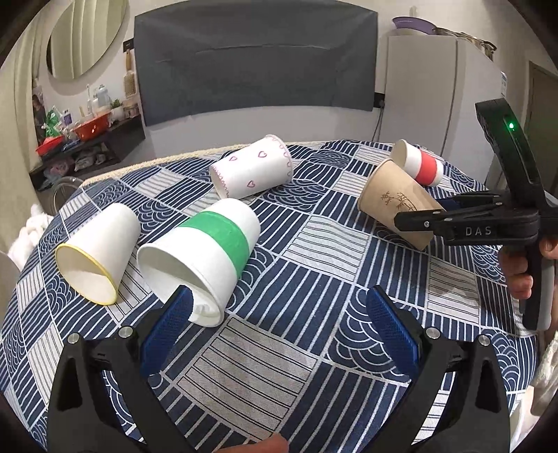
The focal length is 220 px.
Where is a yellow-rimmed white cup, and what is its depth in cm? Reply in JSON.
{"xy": [99, 263], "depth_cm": 12.0}
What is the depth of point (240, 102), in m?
0.826
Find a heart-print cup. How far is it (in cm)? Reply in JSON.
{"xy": [262, 166], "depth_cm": 24.5}
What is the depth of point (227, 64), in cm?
70.0
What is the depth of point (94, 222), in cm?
14.3
